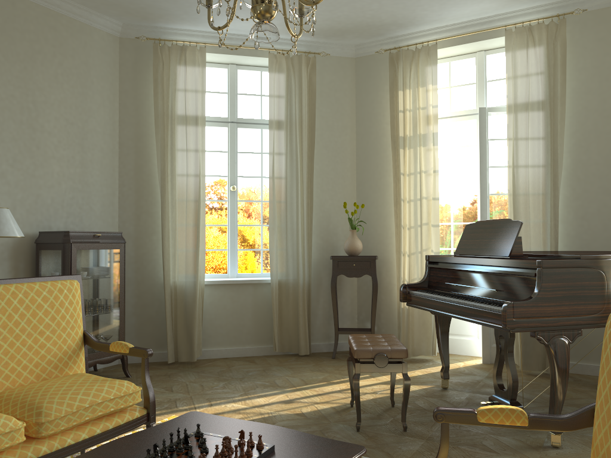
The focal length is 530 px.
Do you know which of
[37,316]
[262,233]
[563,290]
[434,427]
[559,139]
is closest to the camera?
[37,316]

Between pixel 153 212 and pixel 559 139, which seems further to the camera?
pixel 153 212

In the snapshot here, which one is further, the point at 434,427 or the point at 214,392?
the point at 214,392

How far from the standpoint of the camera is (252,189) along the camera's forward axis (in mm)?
6325

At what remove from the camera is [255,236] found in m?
6.32

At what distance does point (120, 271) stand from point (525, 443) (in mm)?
3660

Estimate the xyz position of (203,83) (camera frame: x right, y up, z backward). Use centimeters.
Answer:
(-111, 157, -573)

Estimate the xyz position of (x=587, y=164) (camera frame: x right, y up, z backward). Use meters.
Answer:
(2.70, 0.62, -5.08)

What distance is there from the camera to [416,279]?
5751mm

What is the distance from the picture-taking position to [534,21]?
5.18 metres

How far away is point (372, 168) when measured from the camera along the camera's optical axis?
622 cm

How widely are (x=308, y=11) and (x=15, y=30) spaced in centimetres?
348

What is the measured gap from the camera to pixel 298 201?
5917 mm

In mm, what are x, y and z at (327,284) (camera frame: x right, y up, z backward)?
(262, -646, -6195)

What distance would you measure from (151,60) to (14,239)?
2391 mm

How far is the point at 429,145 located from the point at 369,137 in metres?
0.81

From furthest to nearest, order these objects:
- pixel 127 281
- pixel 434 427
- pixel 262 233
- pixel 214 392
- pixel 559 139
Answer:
pixel 262 233, pixel 127 281, pixel 559 139, pixel 214 392, pixel 434 427

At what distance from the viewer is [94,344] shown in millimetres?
3026

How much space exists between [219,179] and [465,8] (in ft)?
10.5

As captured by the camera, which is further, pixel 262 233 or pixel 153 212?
pixel 262 233

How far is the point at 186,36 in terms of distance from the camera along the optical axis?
581 centimetres

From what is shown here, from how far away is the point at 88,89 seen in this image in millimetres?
5348

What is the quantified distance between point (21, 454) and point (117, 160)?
12.9 feet
